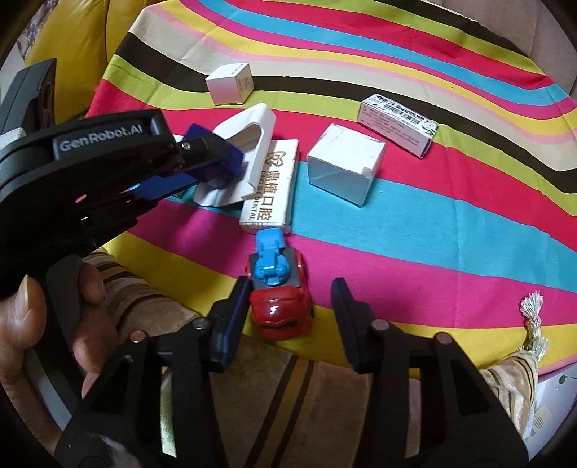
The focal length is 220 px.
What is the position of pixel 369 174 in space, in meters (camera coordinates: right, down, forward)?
(0.047, -0.030, 0.126)

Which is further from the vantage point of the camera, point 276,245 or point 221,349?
point 276,245

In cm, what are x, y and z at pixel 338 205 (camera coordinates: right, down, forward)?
(3.4, -1.3, 15.7)

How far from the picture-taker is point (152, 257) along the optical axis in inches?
5.95

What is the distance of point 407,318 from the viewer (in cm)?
11.8

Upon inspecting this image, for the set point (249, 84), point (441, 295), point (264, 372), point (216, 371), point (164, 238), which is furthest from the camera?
point (249, 84)

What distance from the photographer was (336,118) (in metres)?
0.201

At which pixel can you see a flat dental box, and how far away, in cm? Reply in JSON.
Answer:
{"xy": [271, 187], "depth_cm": 14.7}

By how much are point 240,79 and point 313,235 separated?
190mm

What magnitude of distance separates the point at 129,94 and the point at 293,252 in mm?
322

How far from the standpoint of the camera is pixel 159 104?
9.51 inches

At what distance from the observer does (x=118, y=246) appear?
6.24 inches

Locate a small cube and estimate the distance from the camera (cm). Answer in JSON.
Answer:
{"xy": [231, 84], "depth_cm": 20.1}

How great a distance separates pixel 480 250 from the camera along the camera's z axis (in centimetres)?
13.0

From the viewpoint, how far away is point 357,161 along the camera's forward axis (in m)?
0.131

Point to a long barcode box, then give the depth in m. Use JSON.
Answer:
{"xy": [397, 124], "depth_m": 0.164}

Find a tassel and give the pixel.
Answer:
(532, 324)

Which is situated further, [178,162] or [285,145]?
[285,145]

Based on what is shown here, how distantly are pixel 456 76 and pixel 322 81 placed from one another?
29.6 cm

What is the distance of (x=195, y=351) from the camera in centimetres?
6.1

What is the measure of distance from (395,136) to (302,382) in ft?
0.649
